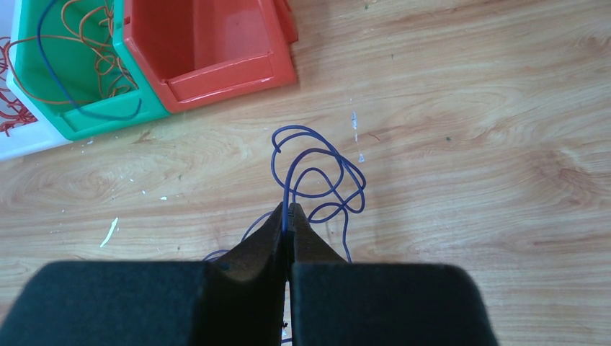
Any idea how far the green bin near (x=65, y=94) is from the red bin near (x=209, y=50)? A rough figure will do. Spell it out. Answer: fifteen centimetres
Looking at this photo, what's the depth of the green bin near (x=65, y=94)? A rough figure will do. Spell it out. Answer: thirty centimetres
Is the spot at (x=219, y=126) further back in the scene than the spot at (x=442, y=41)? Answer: yes
